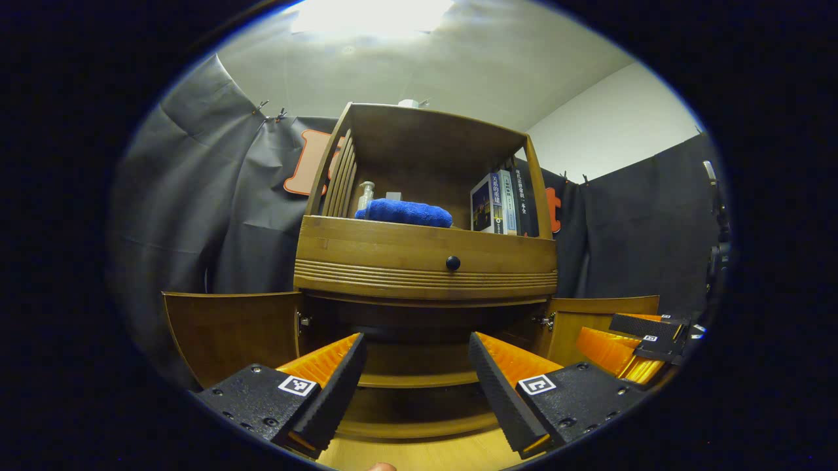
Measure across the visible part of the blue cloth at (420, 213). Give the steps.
Real size ≈ 17.9 cm
Opposite edges: (367, 208), (452, 217)
Apparent size = √((452 − 367)² + (217 − 208)²) = 85 px
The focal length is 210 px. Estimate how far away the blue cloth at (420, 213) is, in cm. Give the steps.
Depth = focal length × real size ÷ apparent size = 210 × 17.9 ÷ 85 = 44.2 cm
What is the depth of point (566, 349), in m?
0.294
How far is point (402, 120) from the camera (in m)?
0.572
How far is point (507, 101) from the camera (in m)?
1.474
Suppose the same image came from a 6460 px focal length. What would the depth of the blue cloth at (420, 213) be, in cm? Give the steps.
Depth = focal length × real size ÷ apparent size = 6460 × 17.9 ÷ 85 = 1360.4 cm
